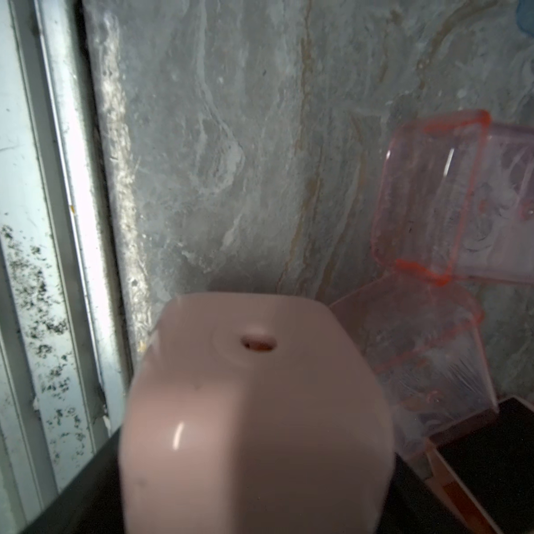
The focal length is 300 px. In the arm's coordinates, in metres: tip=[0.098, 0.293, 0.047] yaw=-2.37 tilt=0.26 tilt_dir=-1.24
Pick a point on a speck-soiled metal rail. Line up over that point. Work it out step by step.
Speck-soiled metal rail: at (8, 230)
Spot straight below the gripper: (239, 359)
Gap right in the picture: about -0.089 m
Gap up in the picture: about 0.055 m
Picture right, in the arm's axes = (cos(yaw), sin(yaw)) = (cos(-2.37), sin(-2.37)) = (-0.717, -0.697)
Picture up, in the arm's axes = (-sin(yaw), cos(yaw)) = (0.697, -0.717)
Move = gap right * picture right + gap up * picture up = -0.089 * (-0.717, -0.697) + 0.055 * (0.697, -0.717) = (0.102, 0.023) m
Target = tip + move = (0.098, 0.293) + (0.102, 0.023) = (0.200, 0.316) m
Length of the move = sqrt(0.102^2 + 0.023^2) = 0.105 m
Already lined up (within 0.02 m)? 0.105 >= 0.02, so no
